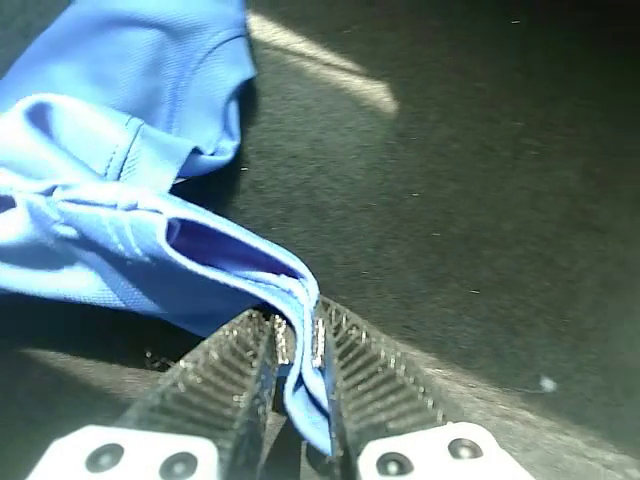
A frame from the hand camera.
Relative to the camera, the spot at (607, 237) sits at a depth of 250 mm.
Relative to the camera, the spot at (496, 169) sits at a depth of 248 mm.
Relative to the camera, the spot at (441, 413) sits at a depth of 90 mm.
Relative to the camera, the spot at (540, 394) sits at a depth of 245 mm.
